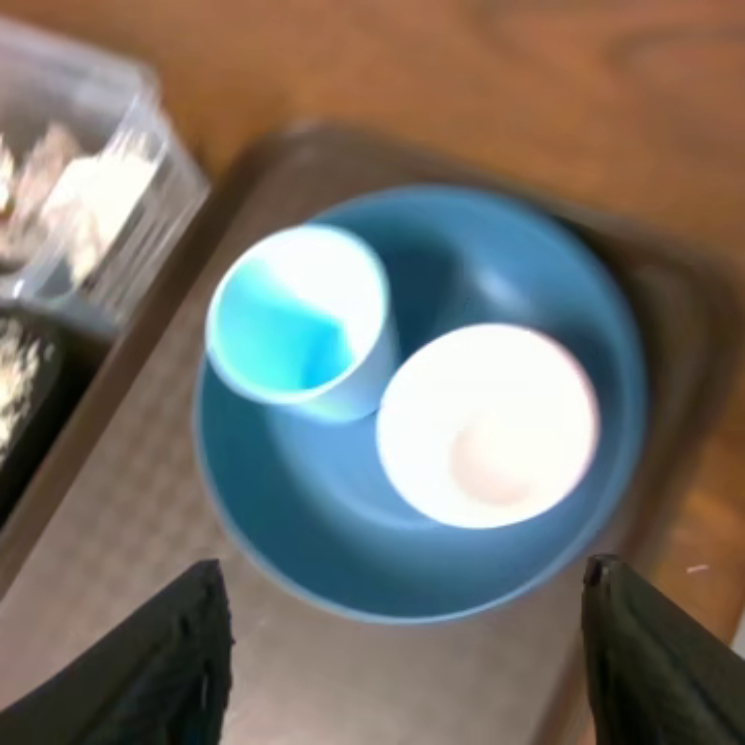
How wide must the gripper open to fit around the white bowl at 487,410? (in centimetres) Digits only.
8.1
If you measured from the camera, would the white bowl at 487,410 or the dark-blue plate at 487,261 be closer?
white bowl
